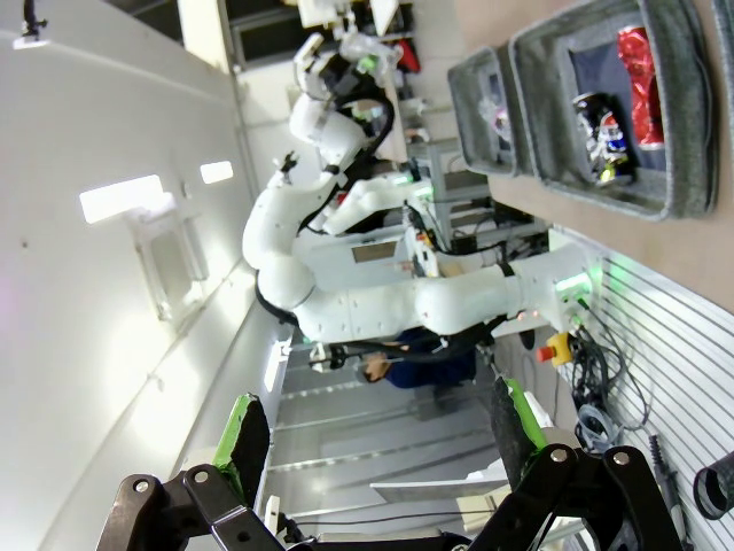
How far is point [362, 429] from me, looking through this camera (centimeters)? 404
is the camera less than 290 centimeters away from point [44, 36]
Write 1 for yes and 0 for no. 1
Quick one: depth of point [624, 294] (centimeters)? 71
From the camera, how far is point [135, 53] (centimeters)? 257
How much distance lies between point [624, 294] and point [70, 106], point to point (centimeters)? 269
